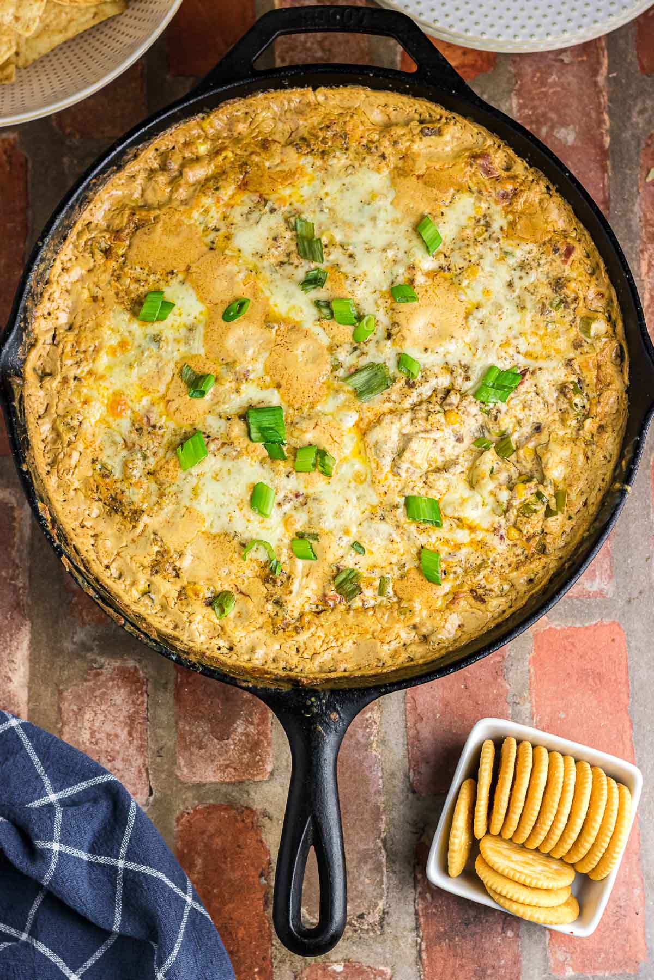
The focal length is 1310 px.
Guess how far the skillet handle at <312, 818> is from the lens. 60.5 cm
Next: overall length of the skillet handle at <312, 818>. 12.1 cm
What distance separates the baked cheese dip at <324, 381> from the camera? 62.0 cm
To pick up the baked cheese dip at <324, 381>, how wide is it across? 28.5 cm
What does the stack of crackers at <539, 823> measure across? 8.8 cm
